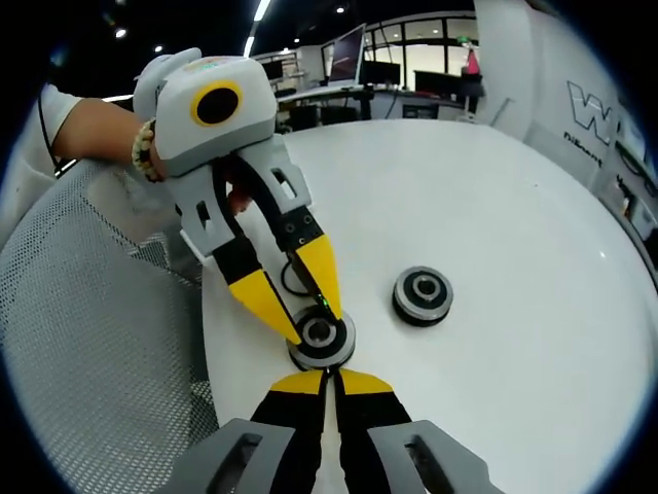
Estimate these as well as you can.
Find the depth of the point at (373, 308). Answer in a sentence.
I'd say 151 millimeters.
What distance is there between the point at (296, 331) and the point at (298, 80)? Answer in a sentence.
It's about 4311 millimeters.
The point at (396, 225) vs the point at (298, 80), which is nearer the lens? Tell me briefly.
Looks like the point at (396, 225).
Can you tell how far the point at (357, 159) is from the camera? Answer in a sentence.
I'd say 335 millimeters.
